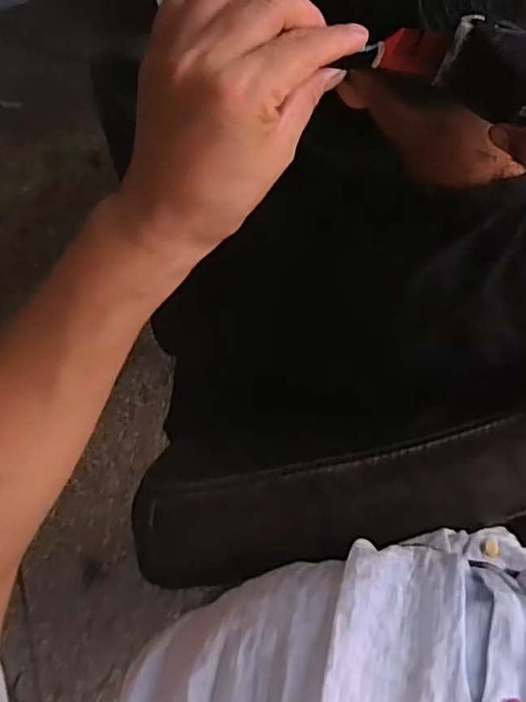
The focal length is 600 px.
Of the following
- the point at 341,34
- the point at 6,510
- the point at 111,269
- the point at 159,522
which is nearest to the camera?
the point at 341,34

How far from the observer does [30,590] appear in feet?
4.58

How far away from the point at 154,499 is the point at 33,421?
161mm

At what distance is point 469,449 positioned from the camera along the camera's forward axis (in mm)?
394

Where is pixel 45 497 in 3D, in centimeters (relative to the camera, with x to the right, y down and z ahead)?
(-9.9, 6.3, 32.6)

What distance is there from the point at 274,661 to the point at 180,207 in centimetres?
17.2

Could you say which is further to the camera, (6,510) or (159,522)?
(159,522)

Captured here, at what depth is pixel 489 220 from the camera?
37.0cm

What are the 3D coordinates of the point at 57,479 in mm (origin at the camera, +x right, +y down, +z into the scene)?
(-94, 55, 326)

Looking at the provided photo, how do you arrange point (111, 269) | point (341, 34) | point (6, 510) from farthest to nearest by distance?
point (6, 510) → point (111, 269) → point (341, 34)

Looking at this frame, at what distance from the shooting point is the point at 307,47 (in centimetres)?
22.3

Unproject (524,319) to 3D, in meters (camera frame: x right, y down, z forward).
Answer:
(0.177, -0.023, 0.384)

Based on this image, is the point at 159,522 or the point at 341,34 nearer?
the point at 341,34

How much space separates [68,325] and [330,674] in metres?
0.17

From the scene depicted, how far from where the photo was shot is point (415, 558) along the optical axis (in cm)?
28.3

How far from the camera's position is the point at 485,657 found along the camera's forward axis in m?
0.24

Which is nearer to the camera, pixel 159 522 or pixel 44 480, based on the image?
pixel 44 480

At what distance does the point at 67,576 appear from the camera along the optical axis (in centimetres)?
140.3

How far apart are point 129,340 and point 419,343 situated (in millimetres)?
214

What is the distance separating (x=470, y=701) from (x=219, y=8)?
10.59 inches

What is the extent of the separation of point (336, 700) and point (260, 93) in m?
0.21

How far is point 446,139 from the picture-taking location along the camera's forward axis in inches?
13.77

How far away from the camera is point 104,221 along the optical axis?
0.27 meters
